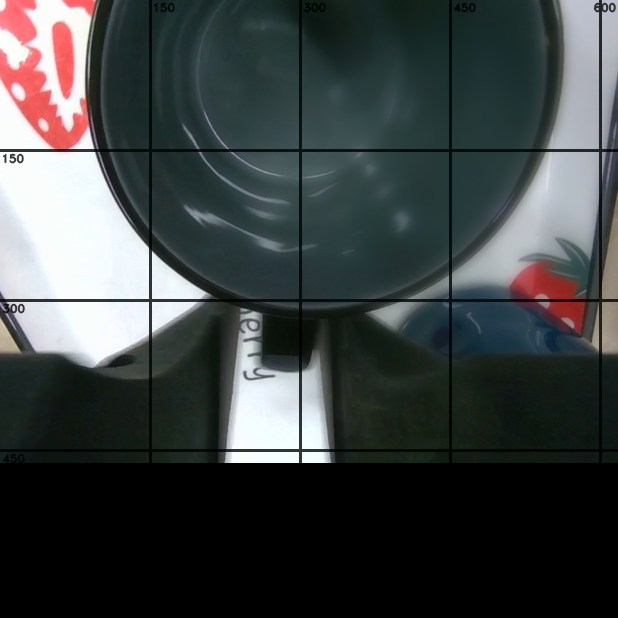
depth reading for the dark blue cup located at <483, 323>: 18.2 centimetres.
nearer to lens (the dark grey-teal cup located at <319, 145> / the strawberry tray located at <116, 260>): The dark grey-teal cup.
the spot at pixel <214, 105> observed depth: 13.6 centimetres.
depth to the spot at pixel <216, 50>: 13.4 centimetres.
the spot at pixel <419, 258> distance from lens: 10.5 centimetres.
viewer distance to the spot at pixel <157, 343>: 8.3 centimetres.
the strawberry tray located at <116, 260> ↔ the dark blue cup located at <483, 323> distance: 16.3 centimetres.
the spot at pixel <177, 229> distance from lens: 10.0 centimetres.
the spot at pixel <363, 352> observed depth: 8.1 centimetres.
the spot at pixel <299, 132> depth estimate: 14.6 centimetres.
